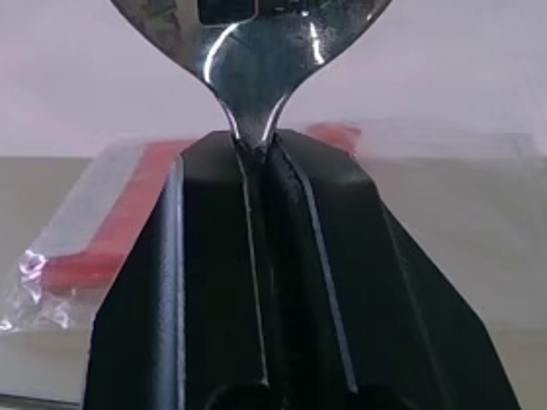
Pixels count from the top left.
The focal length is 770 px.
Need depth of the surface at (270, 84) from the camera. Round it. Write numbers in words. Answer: Four inches
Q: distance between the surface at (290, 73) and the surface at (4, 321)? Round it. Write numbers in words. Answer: Eighteen inches
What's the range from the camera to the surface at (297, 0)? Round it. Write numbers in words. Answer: Four inches
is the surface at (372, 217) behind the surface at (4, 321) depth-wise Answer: No
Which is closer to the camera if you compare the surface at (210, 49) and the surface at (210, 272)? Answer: The surface at (210, 272)
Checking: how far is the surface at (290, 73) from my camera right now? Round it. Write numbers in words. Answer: Four inches
